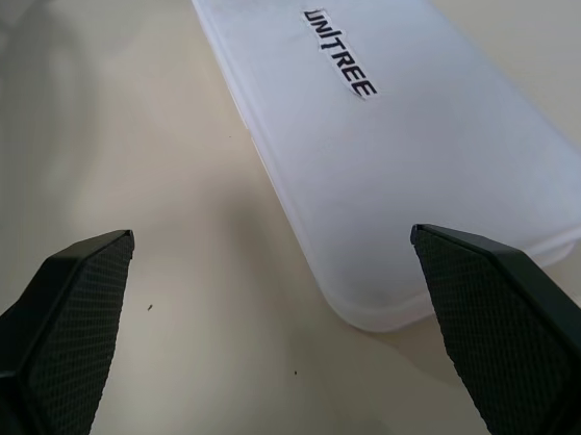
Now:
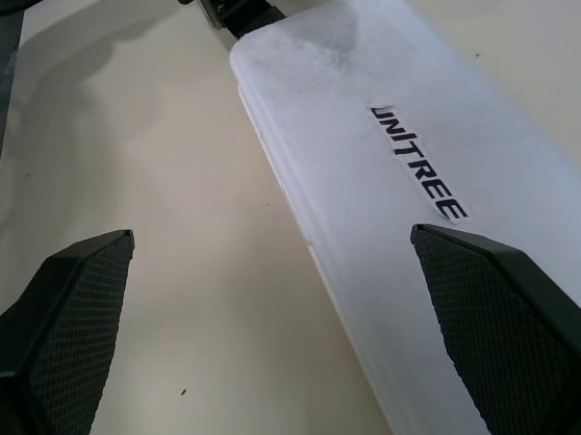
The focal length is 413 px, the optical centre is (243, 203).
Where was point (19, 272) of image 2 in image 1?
out of view
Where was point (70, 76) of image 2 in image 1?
[31, 10]
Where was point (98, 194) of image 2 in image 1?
[61, 114]
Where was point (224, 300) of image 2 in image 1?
[178, 194]
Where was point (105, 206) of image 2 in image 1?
[68, 125]
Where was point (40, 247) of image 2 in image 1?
[6, 164]
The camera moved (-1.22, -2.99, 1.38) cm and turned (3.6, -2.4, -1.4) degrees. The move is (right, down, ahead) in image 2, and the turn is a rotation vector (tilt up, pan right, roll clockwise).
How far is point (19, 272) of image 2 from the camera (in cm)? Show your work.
Same point in image 1: out of view, so can't triangulate
Depth by eye ≈ 18.9 cm
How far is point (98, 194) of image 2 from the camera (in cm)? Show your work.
Same point in image 1: (61, 114)
Lens distortion: small
With the camera's turn undone = (61, 114) rotated by (-3.6, 2.4, 1.4) degrees = (85, 138)
Parallax in y = 138 - 194 = -56 px
Pixels from centre = 138 - 203 = -65 px
Depth = (focal length × move down - pixels from centre × move ahead) / parallax = (413 × (-2.99) - (-65) × 1.38) / (-56) = (-1234.87 - (-89.7)) / (-56) = -1145.17 / (-56) = 20.4 cm
